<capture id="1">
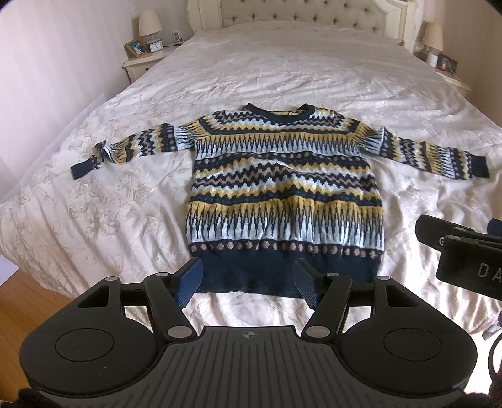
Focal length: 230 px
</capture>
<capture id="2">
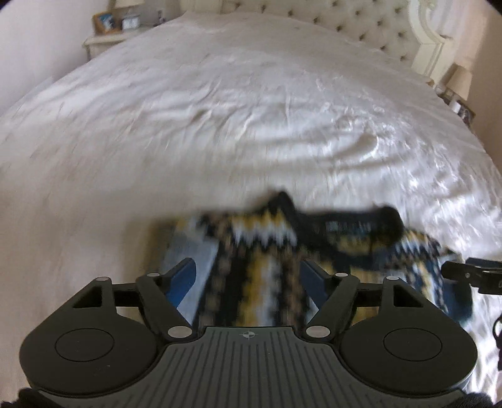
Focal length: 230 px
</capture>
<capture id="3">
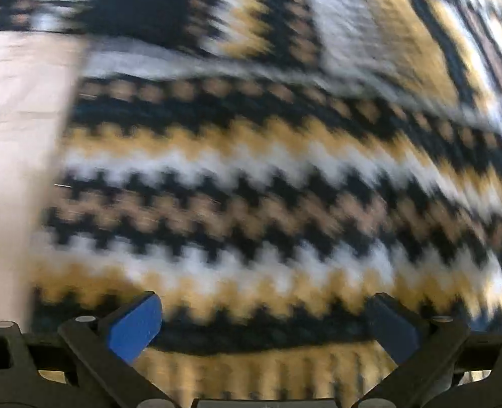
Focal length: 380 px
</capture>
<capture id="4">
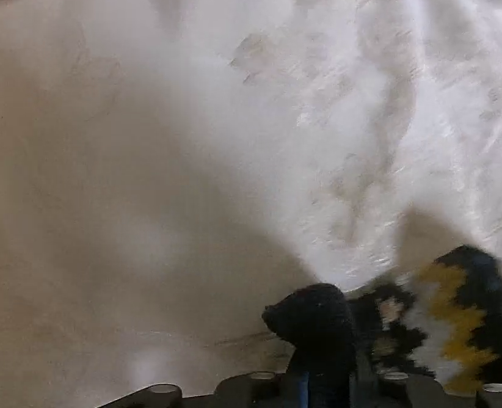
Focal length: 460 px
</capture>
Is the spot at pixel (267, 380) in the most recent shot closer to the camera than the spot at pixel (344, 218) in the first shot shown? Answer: Yes
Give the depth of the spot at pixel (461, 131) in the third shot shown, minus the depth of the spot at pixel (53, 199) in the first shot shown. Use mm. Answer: -225 mm
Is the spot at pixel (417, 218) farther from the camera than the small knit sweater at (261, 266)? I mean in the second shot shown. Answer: Yes
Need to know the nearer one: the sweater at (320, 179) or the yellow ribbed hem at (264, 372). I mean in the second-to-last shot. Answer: The yellow ribbed hem
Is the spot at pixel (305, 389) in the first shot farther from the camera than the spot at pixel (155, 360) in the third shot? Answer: No
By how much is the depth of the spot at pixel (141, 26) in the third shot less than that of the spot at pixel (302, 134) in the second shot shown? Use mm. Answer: 183 mm
